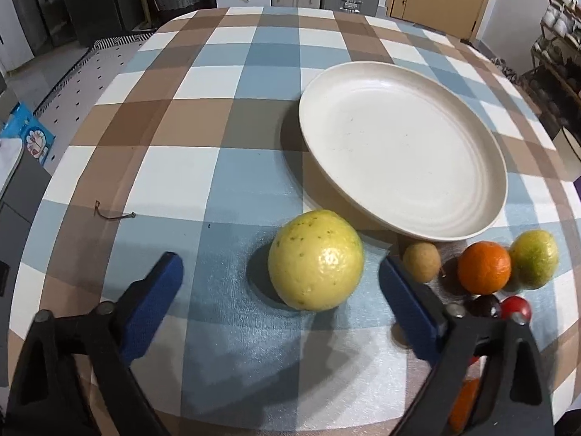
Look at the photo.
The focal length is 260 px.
### Suppose the image is cut down the middle and the two halves trade places. Would the round fruit at pixel column 483, row 267 then sit in the right-hand half?
no

### If the two objects switched spots, which would shift left in the camera's view, the yellow-green fruit at pixel column 315, row 256 or the round fruit at pixel column 483, row 267?
the round fruit

